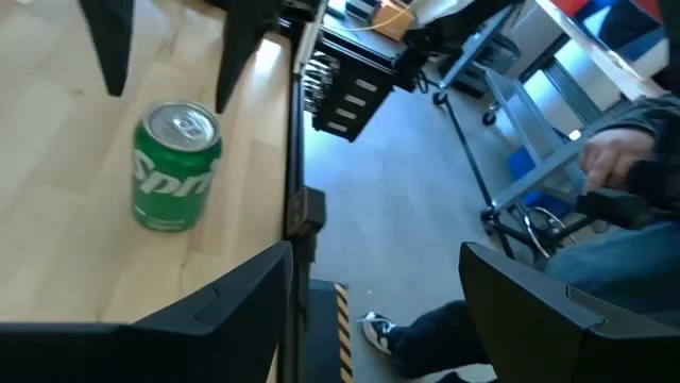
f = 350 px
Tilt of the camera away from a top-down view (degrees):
47
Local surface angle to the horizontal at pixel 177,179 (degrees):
87
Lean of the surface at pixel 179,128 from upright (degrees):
87
